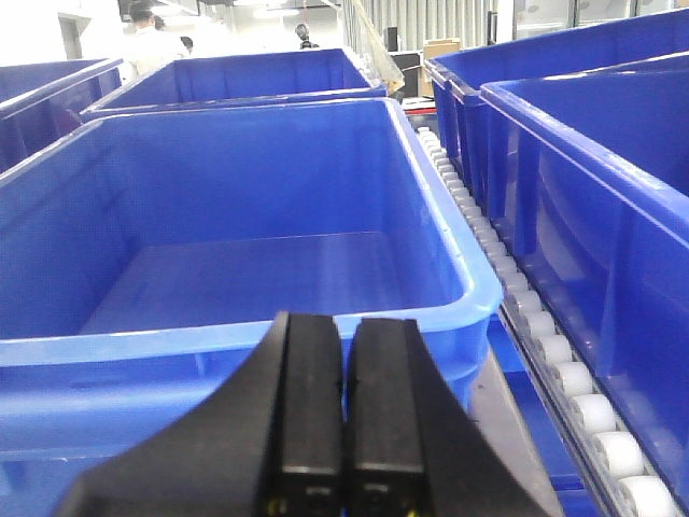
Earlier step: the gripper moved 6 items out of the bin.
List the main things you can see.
Blue bins, white rollers, dark gripper fingers, part of a person
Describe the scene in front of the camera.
The gripper's dark fingers point toward an open, empty blue bin, with more blue bins beside and behind it. A line of white rollers runs along the right side. In the background there is a bright room, with part of a person in a light top at the upper left.
0.2m — is the point at (325, 142) closer than that to the camera?
No.
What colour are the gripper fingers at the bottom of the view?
Black
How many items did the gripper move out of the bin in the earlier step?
6 items
Which of the point at (221, 438) or the empty blue crate at (248, 270) is the shorter distance from the camera?
point at (221, 438)
